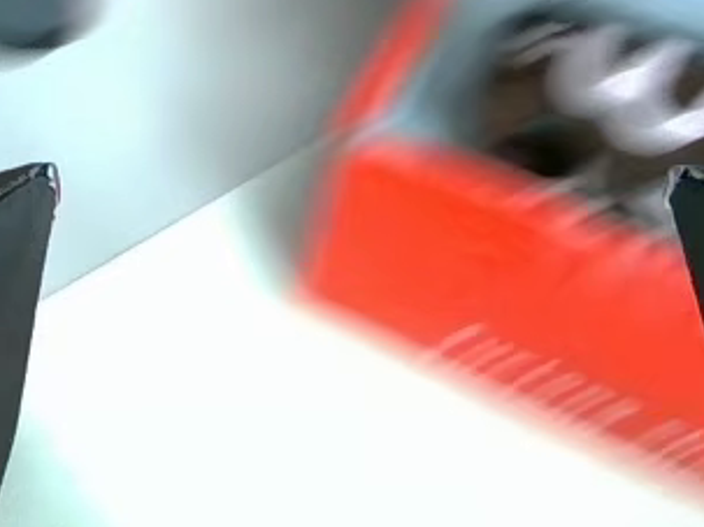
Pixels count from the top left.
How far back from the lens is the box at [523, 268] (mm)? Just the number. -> 260
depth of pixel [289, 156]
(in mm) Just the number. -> 344
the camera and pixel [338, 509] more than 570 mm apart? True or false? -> false
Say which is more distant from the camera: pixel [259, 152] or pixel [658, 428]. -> pixel [259, 152]
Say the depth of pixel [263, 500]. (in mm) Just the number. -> 263
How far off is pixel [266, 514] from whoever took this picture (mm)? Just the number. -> 261
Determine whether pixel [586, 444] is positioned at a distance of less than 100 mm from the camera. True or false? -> false
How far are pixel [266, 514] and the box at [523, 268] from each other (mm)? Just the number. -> 99
